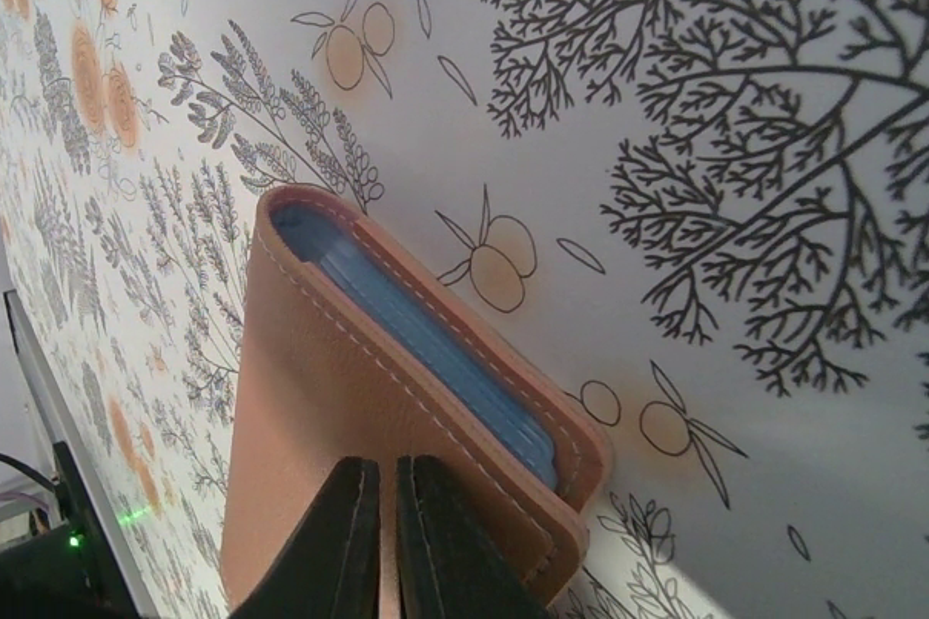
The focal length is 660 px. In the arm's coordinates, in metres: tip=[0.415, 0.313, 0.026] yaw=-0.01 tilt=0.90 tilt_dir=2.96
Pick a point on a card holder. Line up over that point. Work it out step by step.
Card holder: at (380, 380)
Going straight down, the gripper lands at: (488, 445)
Error right in the picture ≈ -0.006 m
Error up in the picture ≈ 0.014 m
Picture right, in the arm's axes = (cos(yaw), sin(yaw)) = (cos(-0.01), sin(-0.01)) = (1.000, -0.010)
Picture up, in the arm's axes = (-sin(yaw), cos(yaw)) = (0.010, 1.000)
Move = error right × picture right + error up × picture up = -0.006 × (1.000, -0.010) + 0.014 × (0.010, 1.000) = (-0.006, 0.014) m
Goal = tip + move = (0.415, 0.313) + (-0.006, 0.014) = (0.409, 0.327) m
Length of the move = √((-0.006)² + 0.014²) = 0.015 m
Lined up before the move (within 0.02 m)? 0.015 < 0.02, so yes
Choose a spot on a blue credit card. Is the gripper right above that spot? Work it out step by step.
Blue credit card: at (312, 234)
Going straight down, the gripper lands at: (488, 445)
Error right in the picture ≈ -0.033 m
Error up in the picture ≈ 0.030 m
Picture right, in the arm's axes = (cos(yaw), sin(yaw)) = (cos(-0.01), sin(-0.01)) = (1.000, -0.010)
Picture up, in the arm's axes = (-sin(yaw), cos(yaw)) = (0.010, 1.000)
Move = error right × picture right + error up × picture up = -0.033 × (1.000, -0.010) + 0.030 × (0.010, 1.000) = (-0.033, 0.030) m
Goal = tip + move = (0.415, 0.313) + (-0.033, 0.030) = (0.382, 0.343) m
Length of the move = √((-0.033)² + 0.030²) = 0.045 m
Lined up (within 0.02 m)? 0.045 ≥ 0.02, so no
